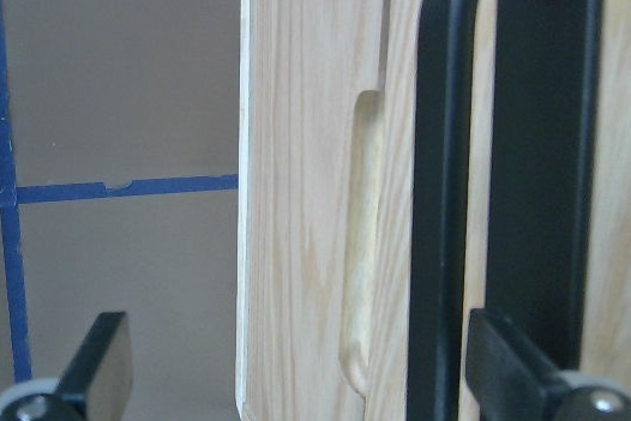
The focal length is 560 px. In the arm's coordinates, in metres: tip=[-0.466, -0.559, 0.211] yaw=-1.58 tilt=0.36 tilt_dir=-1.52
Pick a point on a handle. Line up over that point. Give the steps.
Handle: at (448, 12)
Where the gripper would land: (164, 197)
Gap right in the picture ≈ 0.026 m
Gap up in the picture ≈ 0.083 m
Picture right, in the arm's axes = (cos(yaw), sin(yaw)) = (cos(-1.58), sin(-1.58)) = (-0.009, -1.000)
Picture up, in the arm's axes = (-sin(yaw), cos(yaw)) = (1.000, -0.009)
Move = gap right × picture right + gap up × picture up = 0.026 × (-0.009, -1.000) + 0.083 × (1.000, -0.009) = (0.083, -0.027) m
New position = tip + move = (-0.466, -0.559) + (0.083, -0.027) = (-0.383, -0.586) m
Length of the move = √(0.083² + (-0.027)²) = 0.087 m
Lined up before the move (within 0.02 m)? 0.087 ≥ 0.02, so no
